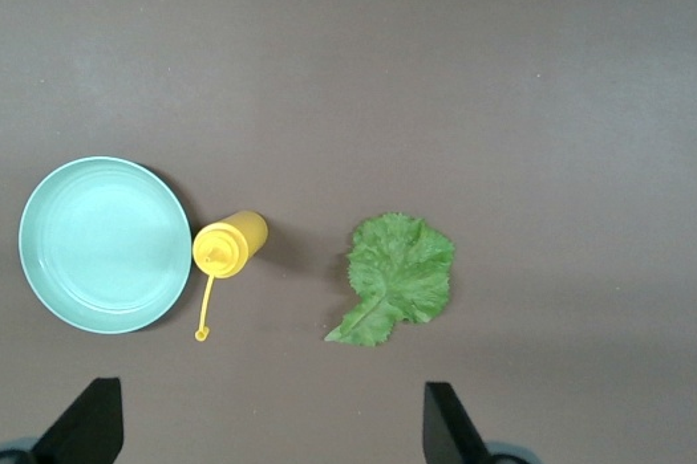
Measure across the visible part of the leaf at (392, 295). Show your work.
True span ≈ 14.2 cm
Opposite edges: (380, 342), (414, 218)
Span in pixels = √((414 − 380)² + (342 − 218)²) = 129 px
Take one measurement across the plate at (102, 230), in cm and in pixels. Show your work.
True span ≈ 19.8 cm
Opposite edges: (104, 157), (104, 333)
Span in pixels = 333 − 157 = 176 px
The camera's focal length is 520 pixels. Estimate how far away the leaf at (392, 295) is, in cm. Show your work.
Distance = focal length × true span / span in pixels = 520 × 14.2 / 129 = 57.2 cm
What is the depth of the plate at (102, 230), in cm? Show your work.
Distance = focal length × true span / span in pixels = 520 × 19.8 / 176 = 58.5 cm
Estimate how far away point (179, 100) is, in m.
0.57
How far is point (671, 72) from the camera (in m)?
0.53
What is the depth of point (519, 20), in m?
0.53
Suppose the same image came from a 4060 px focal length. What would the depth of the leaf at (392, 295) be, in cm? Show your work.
Distance = focal length × true span / span in pixels = 4060 × 14.2 / 129 = 446.9 cm
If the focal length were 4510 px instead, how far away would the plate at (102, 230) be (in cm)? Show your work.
Distance = focal length × true span / span in pixels = 4510 × 19.8 / 176 = 507.4 cm
